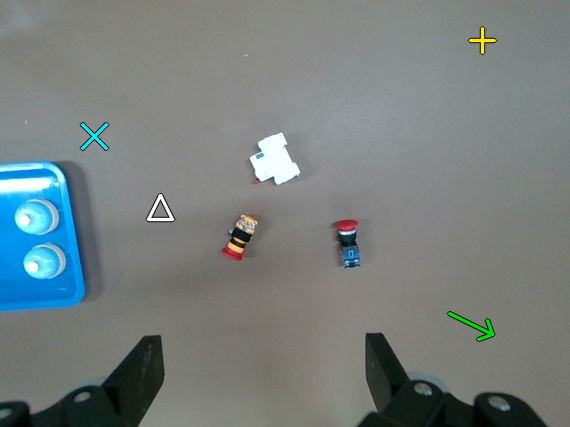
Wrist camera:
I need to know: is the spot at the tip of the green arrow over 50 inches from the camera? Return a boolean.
false

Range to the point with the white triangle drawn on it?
Depth: 24.4 inches.

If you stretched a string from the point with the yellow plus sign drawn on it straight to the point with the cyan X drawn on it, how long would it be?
Best guess: 26.5 inches.

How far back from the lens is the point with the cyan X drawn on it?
Approximately 23.8 inches.

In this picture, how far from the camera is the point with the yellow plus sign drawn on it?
I'd say 21.8 inches.

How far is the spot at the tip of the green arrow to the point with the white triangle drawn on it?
I'd say 25.6 inches.

